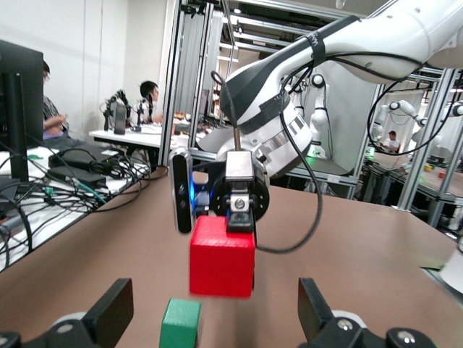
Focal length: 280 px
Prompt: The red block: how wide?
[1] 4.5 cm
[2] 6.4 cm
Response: 2

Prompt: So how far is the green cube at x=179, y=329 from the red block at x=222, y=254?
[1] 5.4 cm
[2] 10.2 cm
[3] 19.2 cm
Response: 3

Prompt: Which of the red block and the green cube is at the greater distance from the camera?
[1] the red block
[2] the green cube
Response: 2

